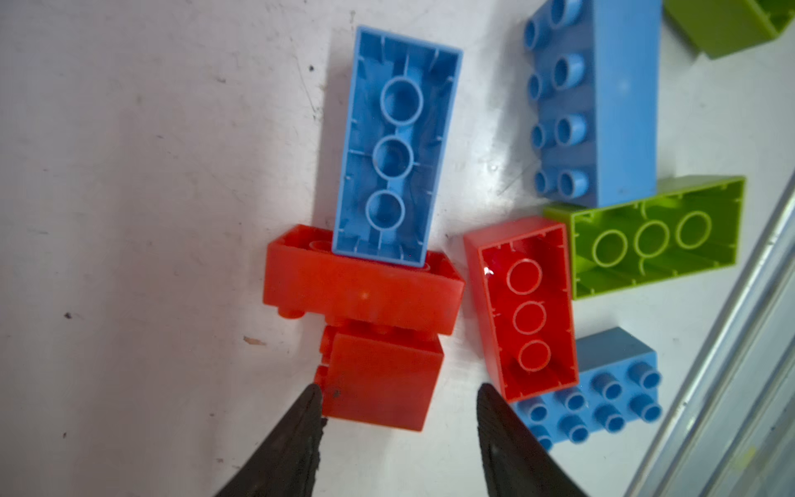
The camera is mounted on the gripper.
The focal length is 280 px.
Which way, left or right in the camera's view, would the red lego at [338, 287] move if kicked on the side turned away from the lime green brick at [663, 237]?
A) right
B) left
A
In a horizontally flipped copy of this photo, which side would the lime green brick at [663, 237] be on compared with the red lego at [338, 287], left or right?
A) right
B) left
B
